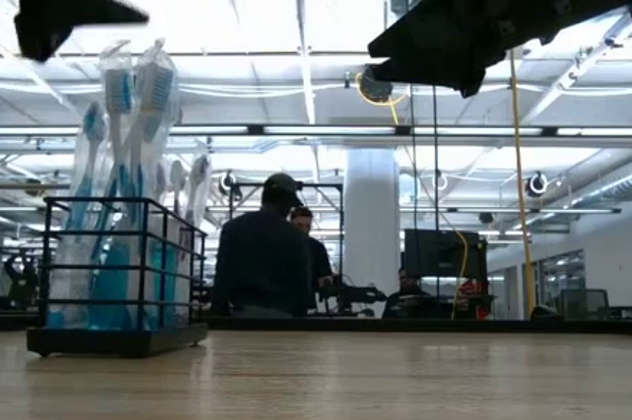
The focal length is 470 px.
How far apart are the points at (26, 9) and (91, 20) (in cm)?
4.9
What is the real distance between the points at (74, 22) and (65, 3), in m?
0.013
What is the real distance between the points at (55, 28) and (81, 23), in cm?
2.0
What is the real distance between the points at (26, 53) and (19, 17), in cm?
3.1
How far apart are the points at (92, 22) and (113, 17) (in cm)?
1.6
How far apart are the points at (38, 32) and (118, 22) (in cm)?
6.5
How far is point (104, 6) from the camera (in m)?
0.366
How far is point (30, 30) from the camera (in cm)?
36.8
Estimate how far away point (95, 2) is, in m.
0.367
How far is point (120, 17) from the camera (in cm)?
36.7
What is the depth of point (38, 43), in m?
0.378
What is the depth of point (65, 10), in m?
0.355
